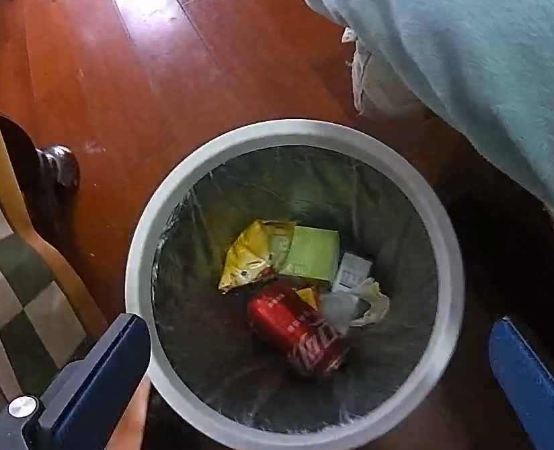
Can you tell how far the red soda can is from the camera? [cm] 41.3 centimeters
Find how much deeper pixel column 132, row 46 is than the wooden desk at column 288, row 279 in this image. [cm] I can't see the wooden desk here.
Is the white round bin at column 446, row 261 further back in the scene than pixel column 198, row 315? no
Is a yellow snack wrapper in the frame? yes
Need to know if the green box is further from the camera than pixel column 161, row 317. yes
